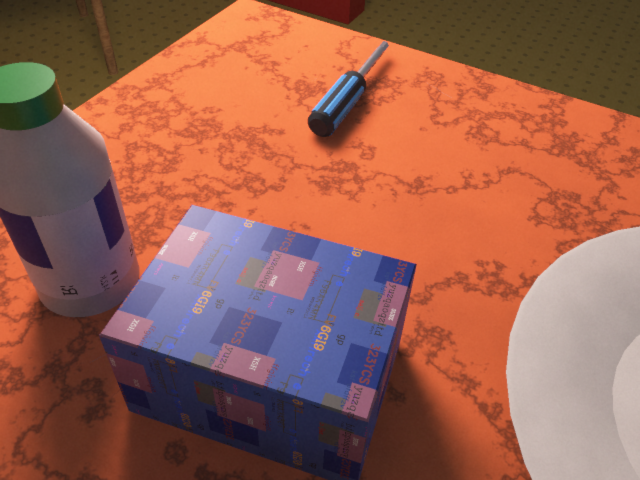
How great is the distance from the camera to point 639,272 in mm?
338

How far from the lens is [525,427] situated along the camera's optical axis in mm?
267

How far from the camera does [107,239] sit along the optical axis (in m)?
0.298

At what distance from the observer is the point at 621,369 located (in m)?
0.305

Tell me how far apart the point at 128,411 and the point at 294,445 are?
8.5cm

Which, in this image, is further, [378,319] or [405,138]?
[405,138]

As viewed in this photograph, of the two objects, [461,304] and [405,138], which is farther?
[405,138]

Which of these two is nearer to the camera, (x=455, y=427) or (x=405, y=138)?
(x=455, y=427)

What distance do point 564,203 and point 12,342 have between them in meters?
0.327

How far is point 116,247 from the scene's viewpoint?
30.7 centimetres

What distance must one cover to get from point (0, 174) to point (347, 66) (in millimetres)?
305

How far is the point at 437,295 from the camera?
0.339 metres

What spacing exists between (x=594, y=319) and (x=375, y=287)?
0.430 feet

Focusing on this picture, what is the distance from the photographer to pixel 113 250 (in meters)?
0.306

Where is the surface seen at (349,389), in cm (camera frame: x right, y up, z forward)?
(1.1, -5.5, 22.8)

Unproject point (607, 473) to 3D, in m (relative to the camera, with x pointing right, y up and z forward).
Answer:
(0.122, -0.099, 0.263)

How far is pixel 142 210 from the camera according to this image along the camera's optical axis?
0.378m
